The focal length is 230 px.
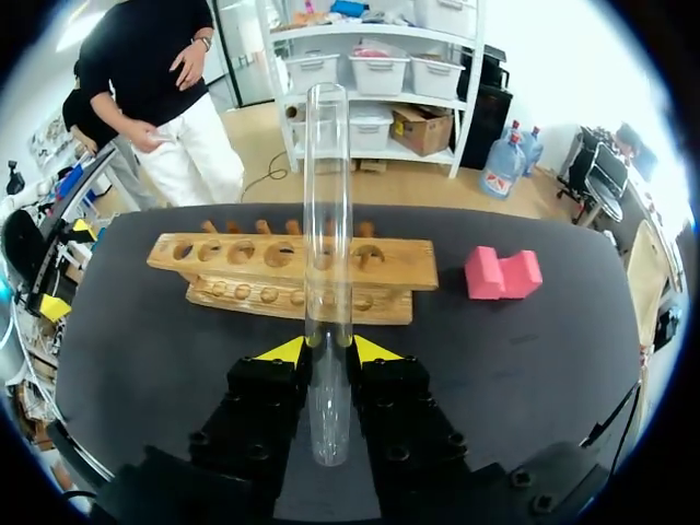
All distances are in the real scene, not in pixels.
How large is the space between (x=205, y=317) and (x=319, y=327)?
18.8cm

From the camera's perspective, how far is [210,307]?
0.224 m

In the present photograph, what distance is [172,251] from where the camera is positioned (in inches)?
6.54

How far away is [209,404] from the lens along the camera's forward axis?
6.52 inches

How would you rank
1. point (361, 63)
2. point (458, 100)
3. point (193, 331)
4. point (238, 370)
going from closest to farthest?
point (238, 370) < point (193, 331) < point (361, 63) < point (458, 100)

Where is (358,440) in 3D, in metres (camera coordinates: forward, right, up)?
(0.145, 0.018, -0.153)

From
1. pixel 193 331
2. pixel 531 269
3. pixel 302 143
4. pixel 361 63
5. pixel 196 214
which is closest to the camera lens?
pixel 531 269

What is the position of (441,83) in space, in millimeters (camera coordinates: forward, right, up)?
(893, 566, 922)

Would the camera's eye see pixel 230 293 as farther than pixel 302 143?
No

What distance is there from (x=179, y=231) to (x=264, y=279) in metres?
0.239

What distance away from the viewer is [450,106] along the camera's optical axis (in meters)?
1.004

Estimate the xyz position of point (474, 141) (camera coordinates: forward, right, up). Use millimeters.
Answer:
(1298, 991, 813)

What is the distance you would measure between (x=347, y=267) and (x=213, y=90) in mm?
4200

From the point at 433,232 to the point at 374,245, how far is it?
0.144m

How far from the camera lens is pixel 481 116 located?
1123mm

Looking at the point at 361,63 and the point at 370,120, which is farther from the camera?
the point at 370,120

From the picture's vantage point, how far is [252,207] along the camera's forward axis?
30.0cm

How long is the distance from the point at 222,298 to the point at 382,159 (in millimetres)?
1541

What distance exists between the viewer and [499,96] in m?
0.954

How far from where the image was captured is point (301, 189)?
1512 mm

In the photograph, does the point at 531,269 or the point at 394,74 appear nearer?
the point at 531,269

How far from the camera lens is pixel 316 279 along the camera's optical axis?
9.7 cm

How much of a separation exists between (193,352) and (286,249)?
162 mm
